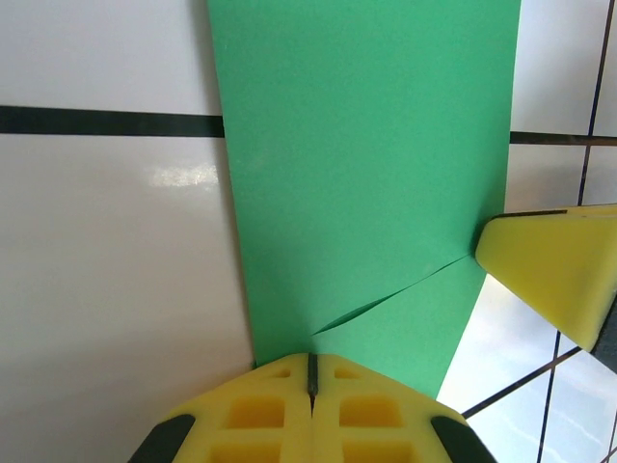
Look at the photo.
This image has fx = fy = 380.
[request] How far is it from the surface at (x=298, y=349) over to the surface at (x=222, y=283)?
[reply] 2.7 cm
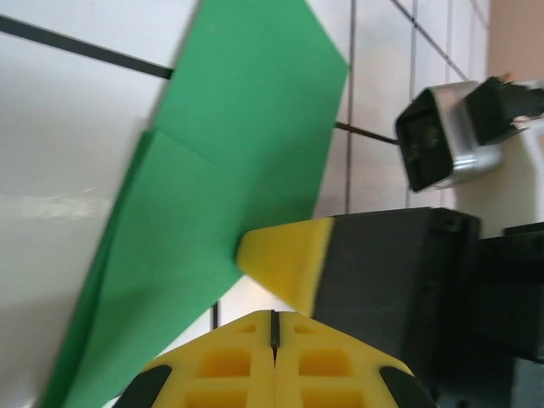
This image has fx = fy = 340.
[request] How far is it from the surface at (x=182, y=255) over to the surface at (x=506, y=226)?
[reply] 12.3 cm
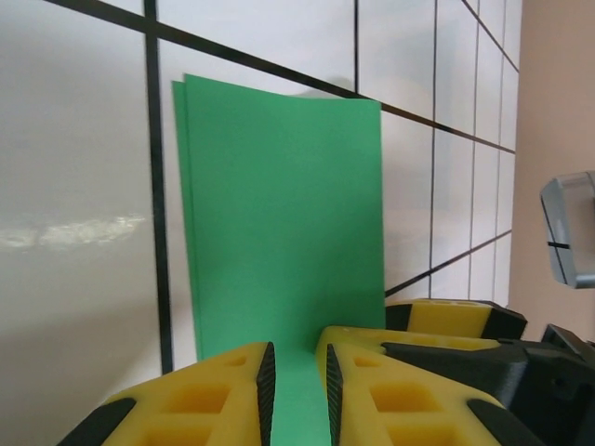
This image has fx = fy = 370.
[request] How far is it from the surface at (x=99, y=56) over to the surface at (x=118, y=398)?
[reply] 7.3 cm
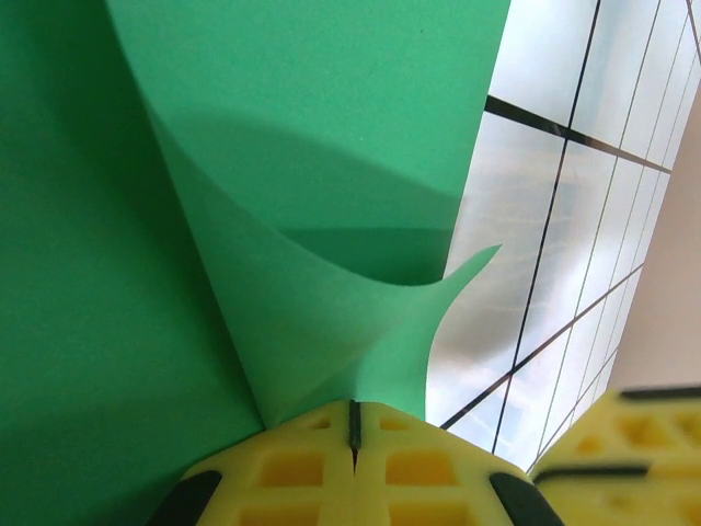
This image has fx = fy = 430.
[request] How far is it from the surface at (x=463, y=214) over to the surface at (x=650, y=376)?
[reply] 59.3 cm
